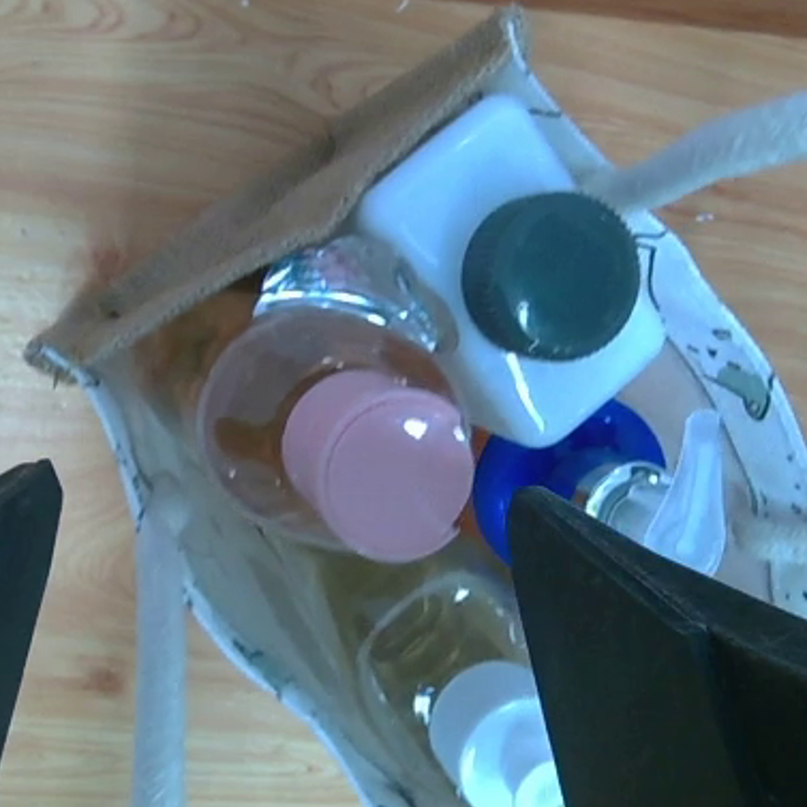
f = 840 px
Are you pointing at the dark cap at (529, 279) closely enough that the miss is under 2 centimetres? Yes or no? No
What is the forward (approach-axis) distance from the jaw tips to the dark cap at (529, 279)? ~45 millimetres
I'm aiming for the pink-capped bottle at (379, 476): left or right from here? Right
